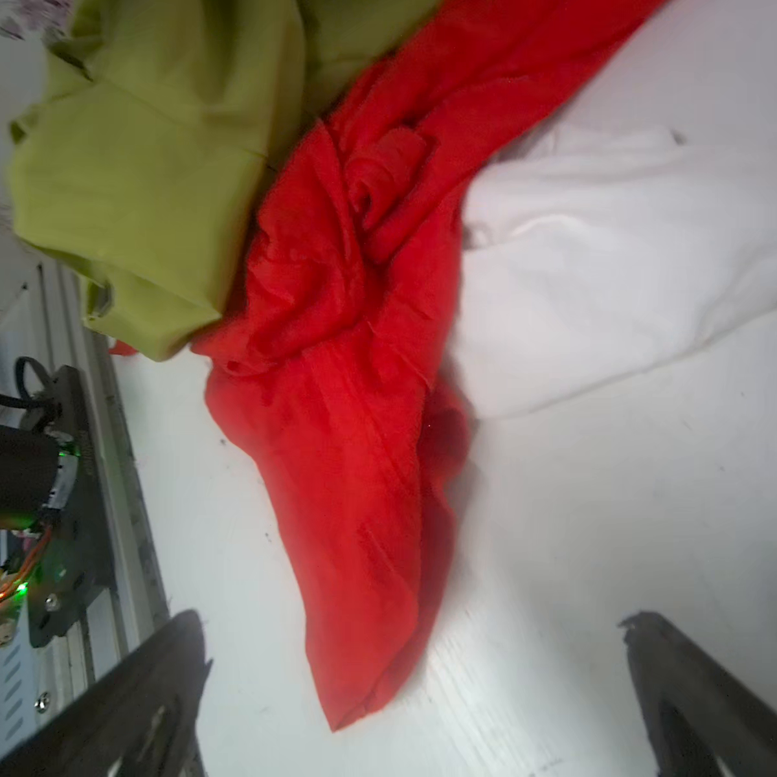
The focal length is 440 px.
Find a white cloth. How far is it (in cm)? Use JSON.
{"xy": [634, 241], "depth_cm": 15.4}
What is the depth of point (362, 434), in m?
0.171
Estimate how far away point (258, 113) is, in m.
0.181
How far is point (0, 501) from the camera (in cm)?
27.4
